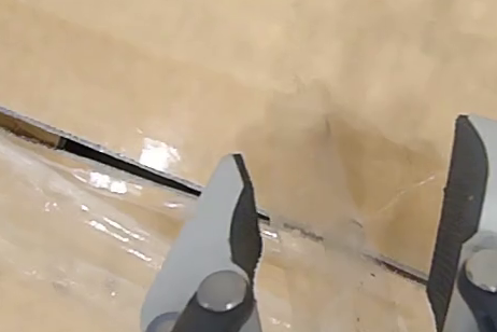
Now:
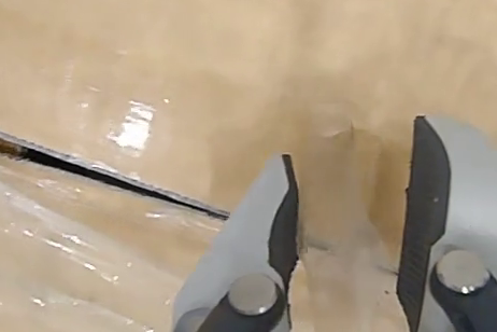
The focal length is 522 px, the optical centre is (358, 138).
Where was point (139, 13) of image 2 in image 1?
[168, 23]
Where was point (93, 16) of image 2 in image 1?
[129, 25]
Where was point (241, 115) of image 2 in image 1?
[251, 114]
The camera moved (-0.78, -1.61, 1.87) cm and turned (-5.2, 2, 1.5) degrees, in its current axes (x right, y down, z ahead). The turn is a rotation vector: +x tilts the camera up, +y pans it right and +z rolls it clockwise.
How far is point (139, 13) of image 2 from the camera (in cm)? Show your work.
Match in image 1: (168, 23)
Lens distortion: small
Corrected for the turn = (168, 23) rotated by (5.2, -2, -1.5) degrees = (138, -24)
Parallax in y = -24 - 13 = -37 px
Pixels from centre = -24 - 138 = -162 px
Depth = (focal length * move down - pixels from centre * move ahead) / parallax = (522 * (-1.61) - (-162) * 1.87) / (-37) = (-840.42 - (-302.94)) / (-37) = -537.48 / (-37) = 14.5 cm
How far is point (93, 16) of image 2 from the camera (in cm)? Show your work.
Match in image 1: (129, 25)
Lens distortion: small
Corrected for the turn = (129, 25) rotated by (5.2, -2, -1.5) degrees = (97, -21)
Parallax in y = -21 - 16 = -37 px
Pixels from centre = -21 - 138 = -159 px
Depth = (focal length * move down - pixels from centre * move ahead) / parallax = (522 * (-1.61) - (-159) * 1.87) / (-37) = (-840.42 - (-297.33)) / (-37) = -543.09 / (-37) = 14.7 cm
